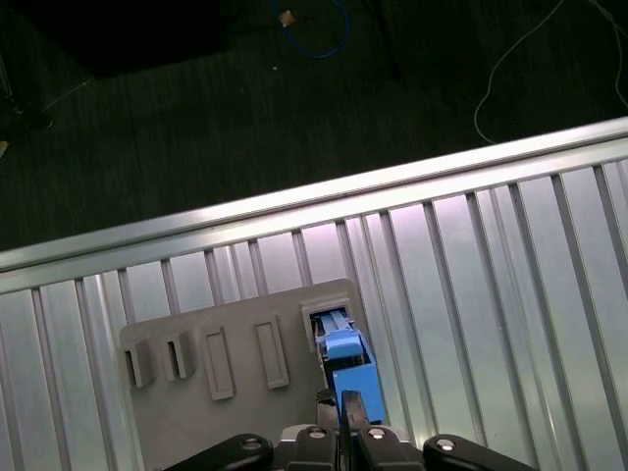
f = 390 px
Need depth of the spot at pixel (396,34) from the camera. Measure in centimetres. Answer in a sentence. Looking through the camera, the spot at pixel (396,34) is about 120.9 cm away.
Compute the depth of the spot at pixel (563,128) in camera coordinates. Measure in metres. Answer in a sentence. Along the camera's viewing axis, the spot at pixel (563,128) is 1.201 m out.
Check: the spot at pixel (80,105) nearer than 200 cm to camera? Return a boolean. True
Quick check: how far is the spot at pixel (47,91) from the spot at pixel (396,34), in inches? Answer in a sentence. The segment joining the spot at pixel (47,91) and the spot at pixel (396,34) has a length of 43.7 in.
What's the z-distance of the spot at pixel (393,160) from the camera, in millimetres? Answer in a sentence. The z-distance from the camera to the spot at pixel (393,160) is 1188 mm.
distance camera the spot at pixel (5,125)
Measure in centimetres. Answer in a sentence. The depth of the spot at pixel (5,125) is 119.4 cm.
